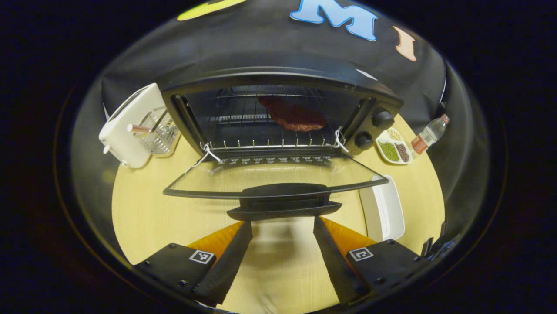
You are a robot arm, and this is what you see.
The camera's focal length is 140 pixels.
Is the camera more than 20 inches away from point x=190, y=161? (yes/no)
no
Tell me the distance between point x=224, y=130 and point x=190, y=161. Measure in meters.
0.107 meters
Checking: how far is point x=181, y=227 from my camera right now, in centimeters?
17.4 centimeters
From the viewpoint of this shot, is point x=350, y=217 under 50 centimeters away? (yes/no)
yes
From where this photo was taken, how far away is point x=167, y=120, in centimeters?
24.6 centimeters
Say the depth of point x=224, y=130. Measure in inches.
9.9 inches
